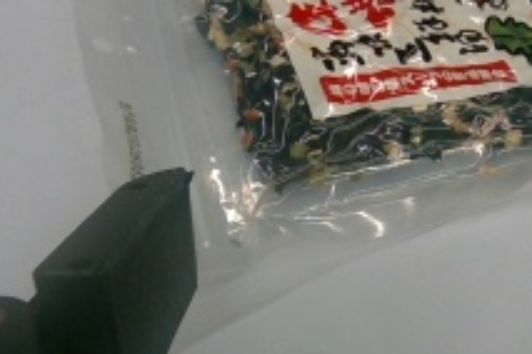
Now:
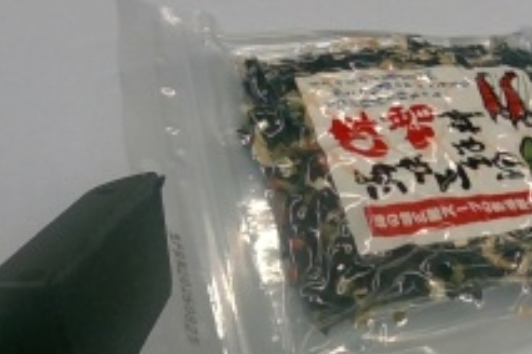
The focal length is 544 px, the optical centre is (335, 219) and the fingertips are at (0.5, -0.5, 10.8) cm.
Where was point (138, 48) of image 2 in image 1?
out of view
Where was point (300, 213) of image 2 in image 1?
[256, 87]
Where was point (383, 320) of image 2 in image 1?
[338, 181]
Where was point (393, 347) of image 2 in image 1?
[348, 205]
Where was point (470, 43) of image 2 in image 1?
out of view
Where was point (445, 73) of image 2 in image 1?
out of view
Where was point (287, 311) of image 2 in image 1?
[240, 173]
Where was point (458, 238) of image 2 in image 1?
[417, 104]
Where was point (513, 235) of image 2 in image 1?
[474, 101]
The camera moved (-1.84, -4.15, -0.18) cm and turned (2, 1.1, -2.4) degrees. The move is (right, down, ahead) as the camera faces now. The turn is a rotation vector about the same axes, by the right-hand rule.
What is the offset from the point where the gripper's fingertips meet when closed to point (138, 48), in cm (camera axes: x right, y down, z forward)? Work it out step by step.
In image 1: out of view, so can't triangulate
Estimated depth ≈ 26.8 cm
Right of the camera = (x − centre x) × depth ÷ focal length = (138 − 335) × 26.8 ÷ 544 = -9.7 cm
Down from the camera = (y − centre y) × depth ÷ focal length = (48 − 219) × 26.8 ÷ 544 = -8.4 cm
From the fingertips = (right, down, depth) − fingertips = (-9.7, -8.4, 26.8) − (0.5, -0.5, 10.8) = (-10.2, -7.9, 16.0) cm
Between the fingers? no
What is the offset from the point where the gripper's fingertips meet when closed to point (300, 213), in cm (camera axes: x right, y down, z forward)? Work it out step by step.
In image 1: (256, 87)
Lens distortion: small
Without the rotation = (256, 87) rotated by (-2, -1.1, 2.4) degrees = (251, 103)
Disparity in y = 103 − 213 = -110 px
Pixels from centre = 103 − 219 = -116 px
Depth = (focal length × move down − pixels from centre × move ahead) ÷ disparity = (544 × (-4.15) − (-116) × (-0.18)) ÷ (-110) = (-2257.6 − 20.88) ÷ (-110) = -2278.48 ÷ (-110) = 20.7 cm
Right of the camera = (x − centre x) × depth ÷ focal length = (300 − 335) × 20.7 ÷ 544 = -1.3 cm
Down from the camera = (y − centre y) × depth ÷ focal length = (213 − 219) × 20.7 ÷ 544 = -0.2 cm
From the fingertips = (right, down, depth) − fingertips = (-1.3, -0.2, 20.7) − (0.5, -0.5, 10.8) = (-1.8, 0.3, 9.9) cm
Between the fingers? no
